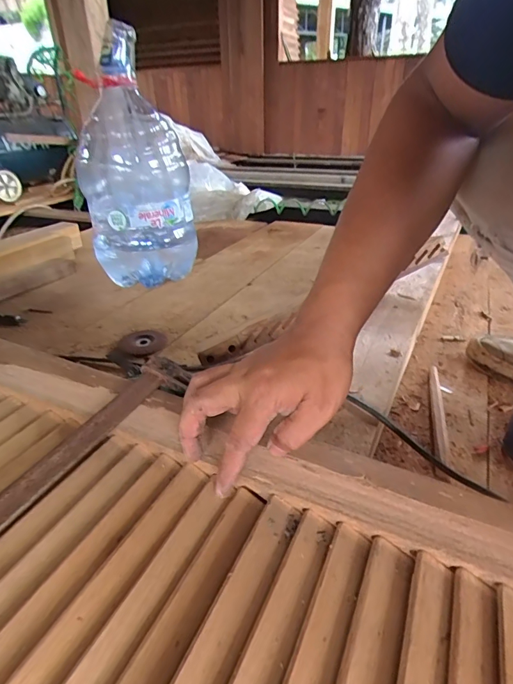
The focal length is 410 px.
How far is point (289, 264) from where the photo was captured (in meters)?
1.152

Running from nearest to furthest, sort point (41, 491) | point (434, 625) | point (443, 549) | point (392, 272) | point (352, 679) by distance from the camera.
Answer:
point (352, 679)
point (434, 625)
point (443, 549)
point (41, 491)
point (392, 272)

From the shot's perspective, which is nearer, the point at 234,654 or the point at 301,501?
the point at 234,654

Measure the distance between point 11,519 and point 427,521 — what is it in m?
0.285

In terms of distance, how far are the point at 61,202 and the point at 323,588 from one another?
232.7 cm

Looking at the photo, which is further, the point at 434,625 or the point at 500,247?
the point at 500,247

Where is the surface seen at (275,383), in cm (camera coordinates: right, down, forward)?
(1.4, 3.1, 30.3)

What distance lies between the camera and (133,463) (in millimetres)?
342

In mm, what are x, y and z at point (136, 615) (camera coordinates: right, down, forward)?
(-71, 161, 242)

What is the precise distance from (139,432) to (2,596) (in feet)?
0.467

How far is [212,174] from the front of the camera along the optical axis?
169.6 cm

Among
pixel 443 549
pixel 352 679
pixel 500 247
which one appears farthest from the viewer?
pixel 500 247

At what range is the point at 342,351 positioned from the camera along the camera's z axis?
0.319 m

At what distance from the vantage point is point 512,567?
0.859 feet

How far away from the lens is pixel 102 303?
36.51 inches

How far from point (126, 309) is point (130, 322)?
78 mm

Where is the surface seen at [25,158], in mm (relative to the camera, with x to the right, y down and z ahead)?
(-1115, -887, 1987)

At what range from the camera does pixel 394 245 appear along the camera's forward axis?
1.123 feet

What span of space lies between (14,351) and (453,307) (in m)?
0.811

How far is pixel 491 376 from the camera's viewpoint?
0.649m

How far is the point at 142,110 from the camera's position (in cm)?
86.5

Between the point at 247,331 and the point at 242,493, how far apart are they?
365 mm

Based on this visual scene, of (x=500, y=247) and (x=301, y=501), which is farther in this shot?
(x=500, y=247)
